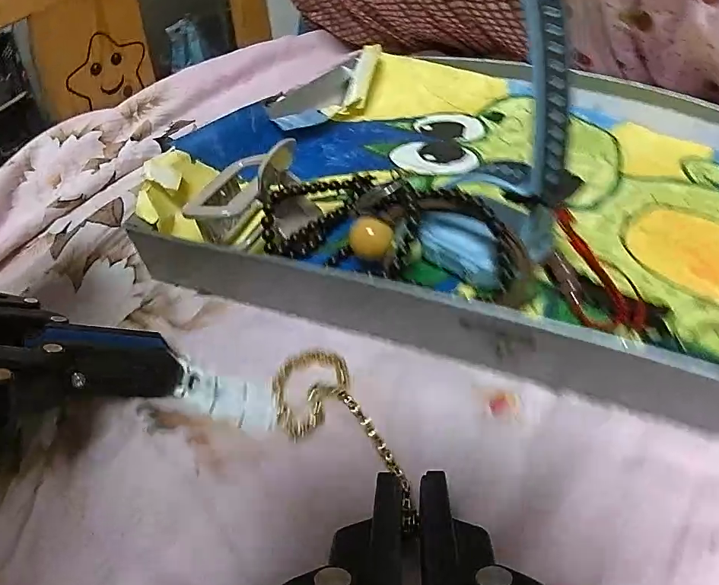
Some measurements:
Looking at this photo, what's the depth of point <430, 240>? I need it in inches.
7.3 in
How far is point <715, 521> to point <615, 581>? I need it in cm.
3.9 cm
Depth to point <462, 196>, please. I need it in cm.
16.7 cm
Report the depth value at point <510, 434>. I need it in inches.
5.1 in
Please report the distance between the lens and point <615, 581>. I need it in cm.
9.0 cm
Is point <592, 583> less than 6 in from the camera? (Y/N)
Y
